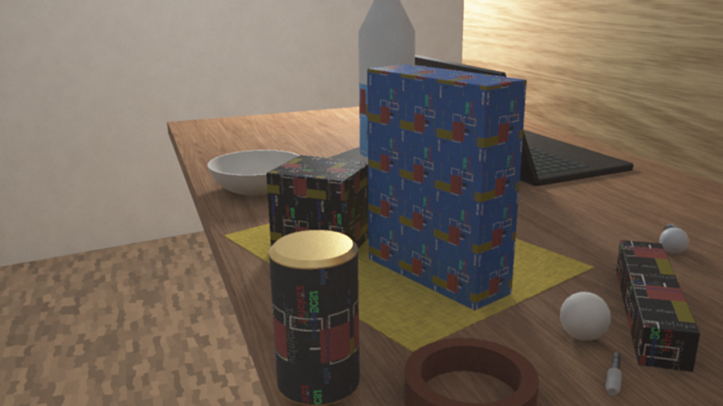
estimated depth of the bowl at 247,167 - 105.6 cm
lens-to-box at 319,197 distance - 73.4 cm
camera-to-ball at 585,316 distance - 55.8 cm
closest between pixel 405,342 and pixel 186,130 - pixel 405,342
depth order pixel 246,283 vs pixel 596,300 - farther - pixel 246,283
pixel 627,274 depth (from camera) - 63.5 cm
pixel 560,66 to pixel 368,295 depth separation - 68.4 cm
the bowl at 247,167 ↔ pixel 560,66 distance - 70.5 cm
